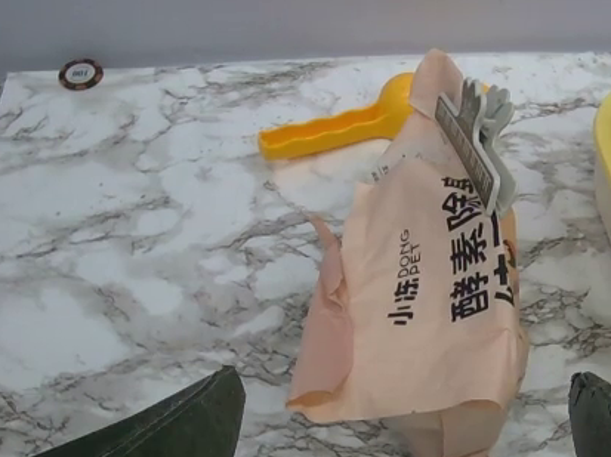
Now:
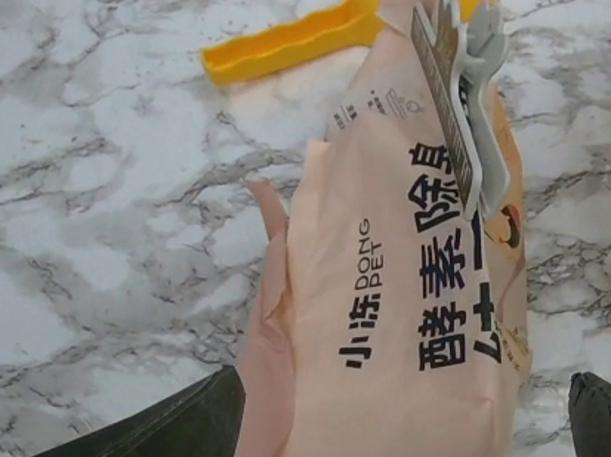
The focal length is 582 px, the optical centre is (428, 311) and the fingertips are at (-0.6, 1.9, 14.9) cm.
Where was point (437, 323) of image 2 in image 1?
[465, 287]
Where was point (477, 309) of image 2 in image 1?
[496, 272]
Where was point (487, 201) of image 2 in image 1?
[501, 204]
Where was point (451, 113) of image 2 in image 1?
[474, 151]
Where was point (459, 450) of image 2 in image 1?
[484, 368]
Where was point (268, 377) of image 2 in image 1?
[332, 334]
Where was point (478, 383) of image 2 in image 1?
[499, 321]
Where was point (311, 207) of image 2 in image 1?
[360, 227]
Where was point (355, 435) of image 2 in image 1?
[403, 368]
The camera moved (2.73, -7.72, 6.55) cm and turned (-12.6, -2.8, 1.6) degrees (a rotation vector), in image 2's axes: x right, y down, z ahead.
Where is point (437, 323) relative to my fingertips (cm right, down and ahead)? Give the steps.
Same point in image 1: (465, 287)
Lens distortion: small
With the camera's turn undone = (465, 287) rotated by (12.6, 2.8, -1.6) degrees = (493, 154)
Parallax in y = 154 - 323 = -169 px
Pixels from centre = 154 - 311 = -157 px
Depth = (focal length * move down - pixels from centre * move ahead) / parallax = (582 * (-7.72) - (-157) * 6.55) / (-169) = (-4493.04 - (-1028.35)) / (-169) = -3464.69 / (-169) = 20.5 cm
Right of the camera = (x - centre x) * depth / focal length = (437 - 428) * 20.5 / 582 = 0.3 cm
Down from the camera = (y - centre y) * depth / focal length = (323 - 311) * 20.5 / 582 = 0.4 cm
Offset = (right, down, depth) - fingertips = (0.3, 0.4, 20.5) - (-0.6, 1.9, 14.9) = (0.9, -1.5, 5.6) cm
Between the fingers? no
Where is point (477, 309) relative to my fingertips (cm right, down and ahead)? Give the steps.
Same point in image 1: (496, 272)
Lens distortion: small
With the camera's turn undone = (496, 272) rotated by (12.6, 2.8, -1.6) degrees = (525, 136)
Parallax in y = 136 - 309 = -173 px
Pixels from centre = 136 - 311 = -175 px
Depth = (focal length * move down - pixels from centre * move ahead) / parallax = (582 * (-7.72) - (-175) * 6.55) / (-173) = (-4493.04 - (-1146.25)) / (-173) = -3346.79 / (-173) = 19.3 cm
Right of the camera = (x - centre x) * depth / focal length = (477 - 428) * 19.3 / 582 = 1.6 cm
Down from the camera = (y - centre y) * depth / focal length = (309 - 311) * 19.3 / 582 = -0.1 cm
Offset = (right, down, depth) - fingertips = (1.6, -0.1, 19.3) - (-0.6, 1.9, 14.9) = (2.2, -2.0, 4.4) cm
Between the fingers? no
